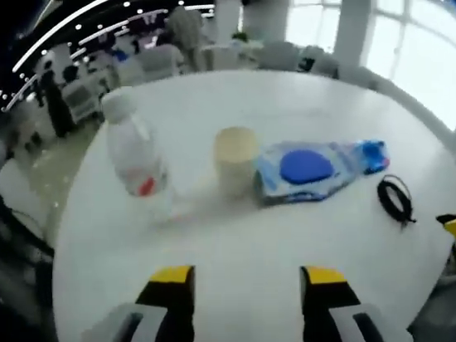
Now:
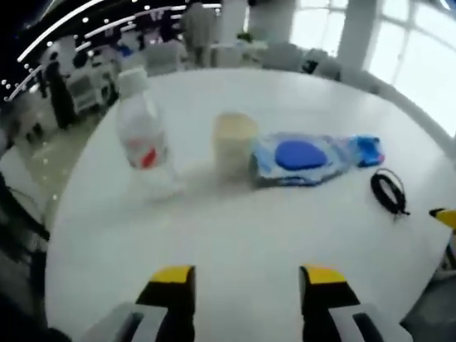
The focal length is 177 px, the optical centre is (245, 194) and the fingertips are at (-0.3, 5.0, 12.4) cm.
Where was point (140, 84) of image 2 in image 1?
[127, 107]
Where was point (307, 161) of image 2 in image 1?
[313, 173]
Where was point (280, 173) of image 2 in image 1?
[287, 190]
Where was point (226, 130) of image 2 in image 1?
[227, 151]
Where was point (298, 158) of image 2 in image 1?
[304, 171]
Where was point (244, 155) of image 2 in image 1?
[248, 175]
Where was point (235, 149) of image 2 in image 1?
[238, 169]
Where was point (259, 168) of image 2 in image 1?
[264, 185]
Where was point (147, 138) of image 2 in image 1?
[143, 167]
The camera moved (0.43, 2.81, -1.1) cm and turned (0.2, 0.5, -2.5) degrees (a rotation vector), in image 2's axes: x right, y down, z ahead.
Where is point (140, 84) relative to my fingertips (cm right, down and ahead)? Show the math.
Match in image 1: (127, 107)
Lens distortion: too large to triangulate
Estimated depth ~ 12.3 cm
Right of the camera ~ -10.1 cm
Down from the camera ~ -10.6 cm
From the fingertips = (right, down, depth) - fingertips = (-10.1, -10.6, 12.3) - (-0.3, 5.0, 12.4) = (-9.8, -15.6, -0.1) cm
Between the fingers? no
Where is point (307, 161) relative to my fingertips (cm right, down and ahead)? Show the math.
Match in image 1: (313, 173)
Lens distortion: small
Corrected for the turn = (313, 173) rotated by (-0.2, -0.5, 2.5) degrees = (312, 177)
Disparity in y = 177 - 161 = 16 px
Pixels from centre = 177 - 194 = -17 px
Depth = (focal length * move down - pixels from centre * move ahead) / disparity = (177 * 2.81 - (-17) * (-1.1)) / 16 = (497.37 - 18.7) / 16 = 478.67 / 16 = 29.9 cm
Right of the camera ~ 11.1 cm
Down from the camera ~ -6.0 cm
From the fingertips = (right, down, depth) - fingertips = (11.1, -6.0, 29.9) - (-0.3, 5.0, 12.4) = (11.4, -11.0, 17.5) cm
Between the fingers? no
